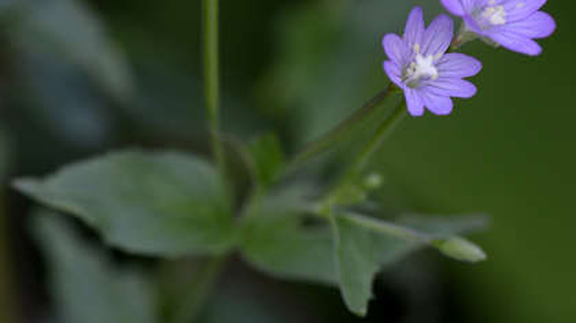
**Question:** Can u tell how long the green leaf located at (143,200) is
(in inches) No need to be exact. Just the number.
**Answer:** 1

